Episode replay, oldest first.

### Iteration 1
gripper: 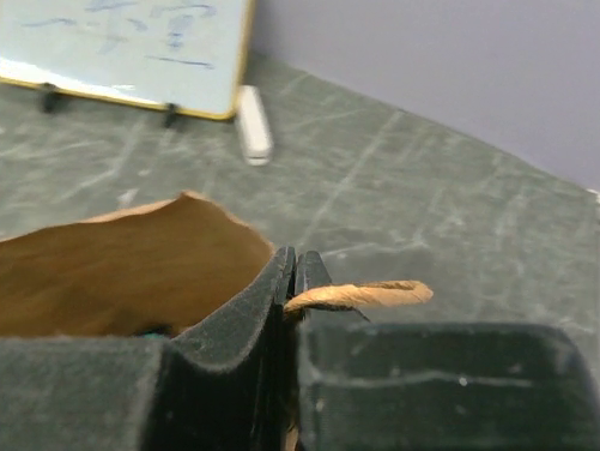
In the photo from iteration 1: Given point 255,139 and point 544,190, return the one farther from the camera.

point 544,190


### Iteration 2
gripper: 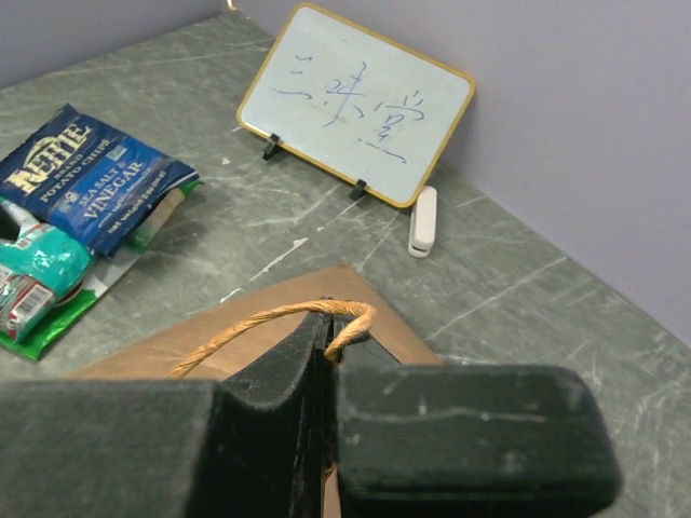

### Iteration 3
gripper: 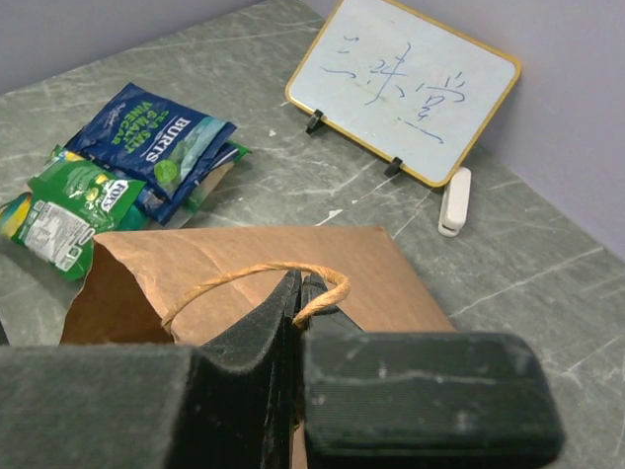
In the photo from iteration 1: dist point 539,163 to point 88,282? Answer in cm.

62.2 cm

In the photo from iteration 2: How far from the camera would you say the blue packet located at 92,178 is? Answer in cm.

50.6 cm

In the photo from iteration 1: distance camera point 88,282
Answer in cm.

37.1 cm

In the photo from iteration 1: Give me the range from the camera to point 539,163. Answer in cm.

68.3 cm

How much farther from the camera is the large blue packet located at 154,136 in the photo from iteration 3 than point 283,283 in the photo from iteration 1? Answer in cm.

41.1 cm

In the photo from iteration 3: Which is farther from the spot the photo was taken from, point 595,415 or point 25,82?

point 25,82

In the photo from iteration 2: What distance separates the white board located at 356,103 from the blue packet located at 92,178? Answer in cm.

36.1 cm

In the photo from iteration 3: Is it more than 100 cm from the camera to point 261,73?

no

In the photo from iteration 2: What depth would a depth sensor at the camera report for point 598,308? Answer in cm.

58.6 cm

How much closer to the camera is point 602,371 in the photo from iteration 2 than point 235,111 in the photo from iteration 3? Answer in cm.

11.1 cm

